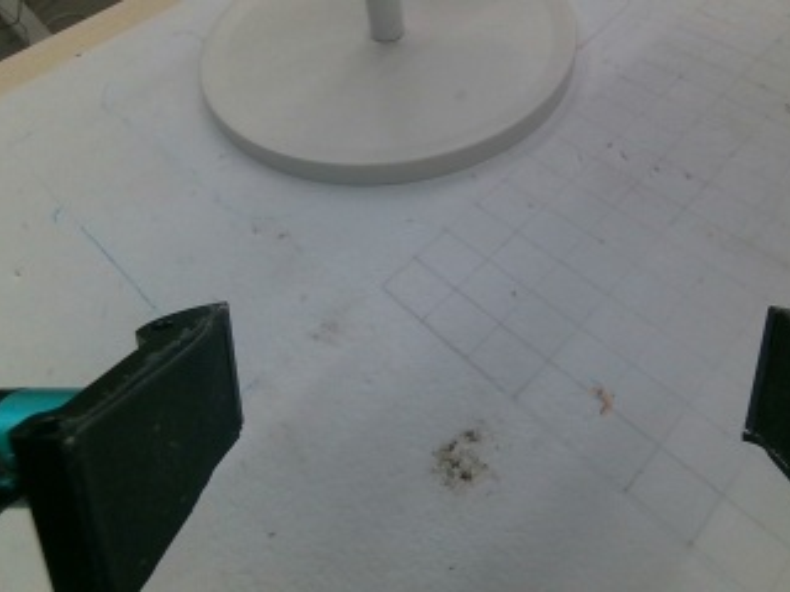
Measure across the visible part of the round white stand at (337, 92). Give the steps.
True span: about 19.0 cm
Edges: (206, 92), (564, 92)
Apparent span = 564 - 206 = 358 px
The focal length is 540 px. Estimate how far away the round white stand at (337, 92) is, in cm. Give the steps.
Distance = focal length * true span / apparent span = 540 * 19.0 / 358 = 28.7 cm
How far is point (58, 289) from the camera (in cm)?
23.8
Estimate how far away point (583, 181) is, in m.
0.252
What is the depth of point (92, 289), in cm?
23.7
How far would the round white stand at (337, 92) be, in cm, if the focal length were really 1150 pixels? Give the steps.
Distance = focal length * true span / apparent span = 1150 * 19.0 / 358 = 61.0 cm
